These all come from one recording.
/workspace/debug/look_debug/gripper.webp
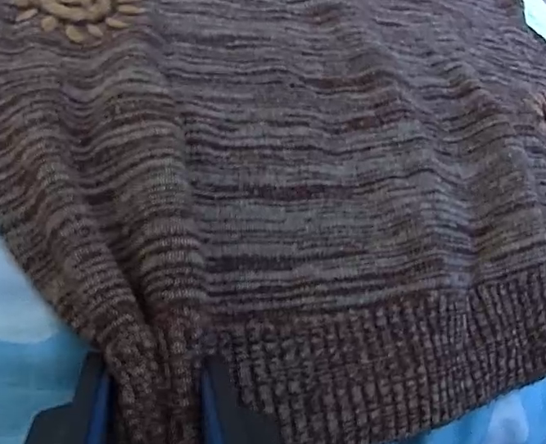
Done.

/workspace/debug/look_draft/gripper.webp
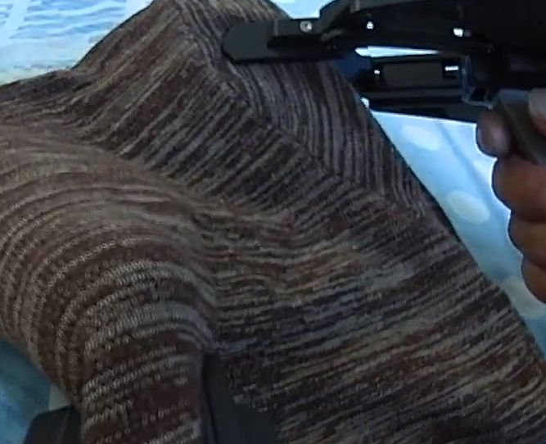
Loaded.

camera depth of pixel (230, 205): 17.7 cm.
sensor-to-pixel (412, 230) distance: 18.8 cm.
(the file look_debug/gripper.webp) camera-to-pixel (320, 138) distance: 15.5 cm.
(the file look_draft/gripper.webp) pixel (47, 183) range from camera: 12.2 cm.
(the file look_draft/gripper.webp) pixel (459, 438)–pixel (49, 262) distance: 13.0 cm.
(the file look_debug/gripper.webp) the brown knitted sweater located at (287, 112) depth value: 15.6 cm.
